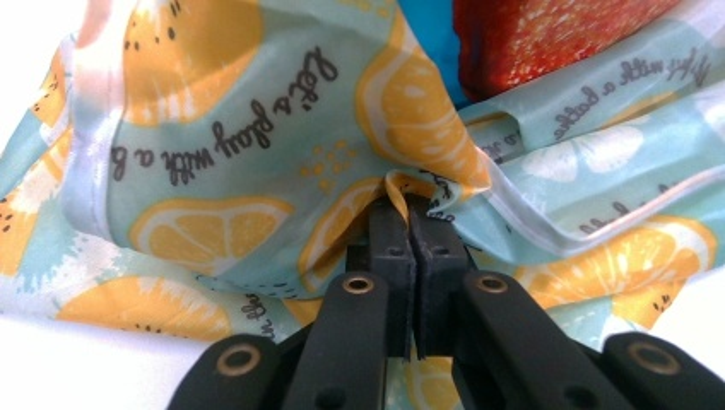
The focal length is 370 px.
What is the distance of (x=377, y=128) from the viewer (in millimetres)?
81

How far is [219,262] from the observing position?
93mm

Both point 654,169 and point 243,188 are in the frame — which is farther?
point 654,169

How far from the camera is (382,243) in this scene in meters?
0.081

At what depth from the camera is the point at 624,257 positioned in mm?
123

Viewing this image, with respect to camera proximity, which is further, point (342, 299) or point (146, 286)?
point (146, 286)

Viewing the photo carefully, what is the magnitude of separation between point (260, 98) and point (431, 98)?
0.034 meters

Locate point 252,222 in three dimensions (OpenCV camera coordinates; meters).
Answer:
(-0.026, 0.004, 0.088)

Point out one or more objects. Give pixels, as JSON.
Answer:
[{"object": "bag", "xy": [257, 128]}]

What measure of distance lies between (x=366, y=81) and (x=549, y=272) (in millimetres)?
91

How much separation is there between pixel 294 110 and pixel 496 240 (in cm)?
6.5

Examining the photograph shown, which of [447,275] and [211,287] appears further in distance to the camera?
[211,287]

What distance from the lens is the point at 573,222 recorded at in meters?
0.110

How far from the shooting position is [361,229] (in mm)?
98

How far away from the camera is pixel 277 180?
3.28 inches

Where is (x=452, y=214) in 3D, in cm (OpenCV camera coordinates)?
(2.3, 0.3, 9.5)

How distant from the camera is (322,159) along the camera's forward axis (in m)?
0.083
